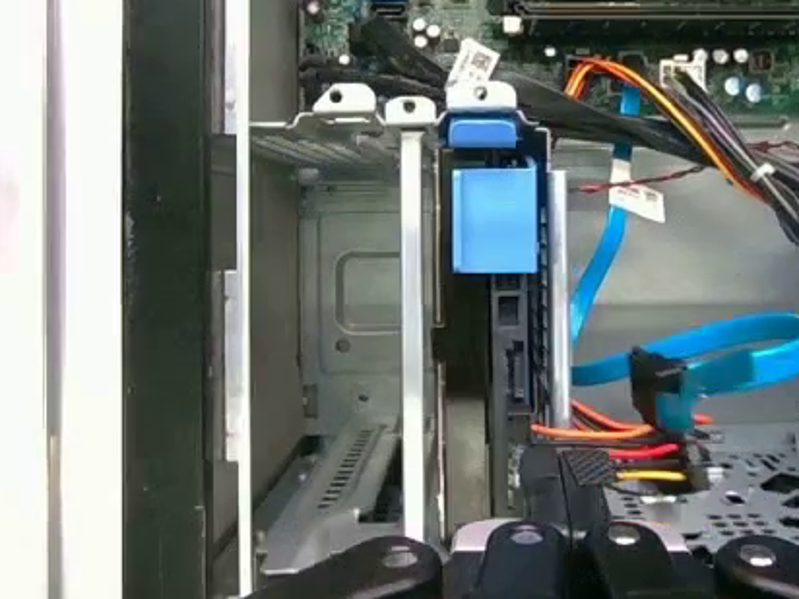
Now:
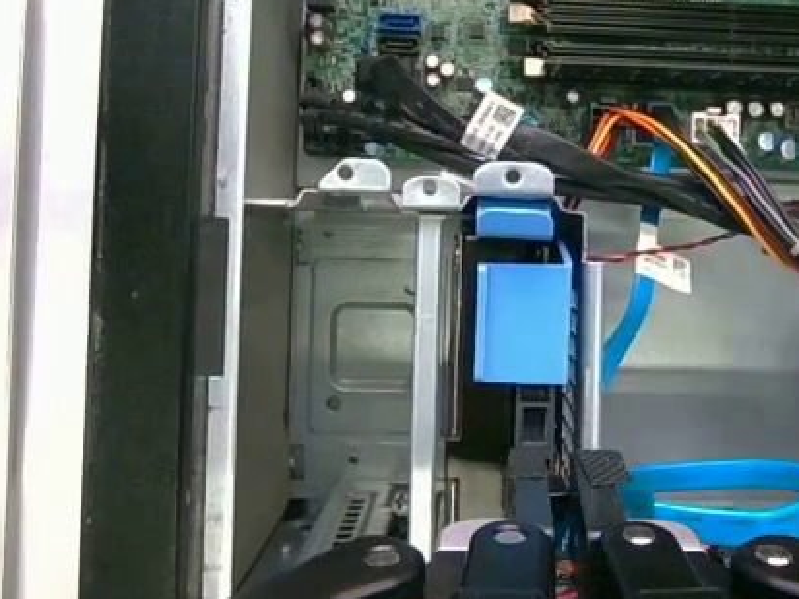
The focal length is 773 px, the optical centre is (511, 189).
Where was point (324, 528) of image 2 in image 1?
[336, 456]
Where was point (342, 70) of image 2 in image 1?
[337, 37]
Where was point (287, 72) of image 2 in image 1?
[287, 40]
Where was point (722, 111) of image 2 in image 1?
[688, 58]
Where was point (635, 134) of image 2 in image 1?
[609, 85]
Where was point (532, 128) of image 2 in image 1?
[510, 74]
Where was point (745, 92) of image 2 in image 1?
[710, 41]
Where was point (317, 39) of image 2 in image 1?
[313, 9]
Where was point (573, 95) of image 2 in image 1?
[550, 51]
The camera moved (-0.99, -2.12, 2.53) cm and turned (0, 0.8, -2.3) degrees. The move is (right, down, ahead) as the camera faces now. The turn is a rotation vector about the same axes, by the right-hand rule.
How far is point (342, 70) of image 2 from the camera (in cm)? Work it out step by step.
Same point in image 1: (337, 37)
Lens distortion: small
Corrected for the turn = (337, 37) rotated by (0, -0.8, 2.3) degrees = (332, 29)
Disparity in y = 29 - 70 = -41 px
Pixels from centre = 29 - 189 = -160 px
Depth = (focal length * move down - pixels from centre * move ahead) / disparity = (773 * (-2.12) - (-160) * 2.53) / (-41) = (-1638.76 - (-404.8)) / (-41) = -1233.96 / (-41) = 30.1 cm
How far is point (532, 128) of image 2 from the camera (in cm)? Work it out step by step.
Same point in image 1: (510, 74)
Lens distortion: small
Corrected for the turn = (510, 74) rotated by (0, -0.8, 2.3) degrees = (504, 74)
Disparity in y = 74 - 128 = -54 px
Pixels from centre = 74 - 189 = -115 px
Depth = (focal length * move down - pixels from centre * move ahead) / disparity = (773 * (-2.12) - (-115) * 2.53) / (-54) = (-1638.76 - (-290.95)) / (-54) = -1347.81 / (-54) = 25.0 cm
